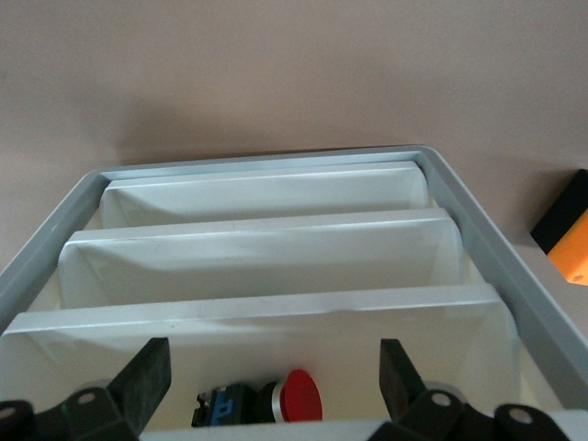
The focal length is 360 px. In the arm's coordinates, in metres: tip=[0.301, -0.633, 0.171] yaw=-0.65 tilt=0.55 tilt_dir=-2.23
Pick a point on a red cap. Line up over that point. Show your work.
Red cap: at (300, 404)
Spot straight below the gripper: (276, 320)
Gap right in the picture ≈ 0.012 m
Gap up in the picture ≈ -0.059 m
Picture right, in the arm's axes = (cos(yaw), sin(yaw)) = (cos(-0.65), sin(-0.65)) = (0.796, -0.605)
Picture up, in the arm's axes = (-sin(yaw), cos(yaw)) = (0.605, 0.796)
Move = gap right * picture right + gap up * picture up = 0.012 * (0.796, -0.605) + (-0.059) * (0.605, 0.796) = (-0.026, -0.054) m
Target = tip + move = (0.301, -0.633) + (-0.026, -0.054) = (0.275, -0.687) m
Distance to move = sqrt((-0.026)^2 + (-0.054)^2) = 0.060 m
Lined up before the move (within 0.02 m)? 0.060 >= 0.02, so no
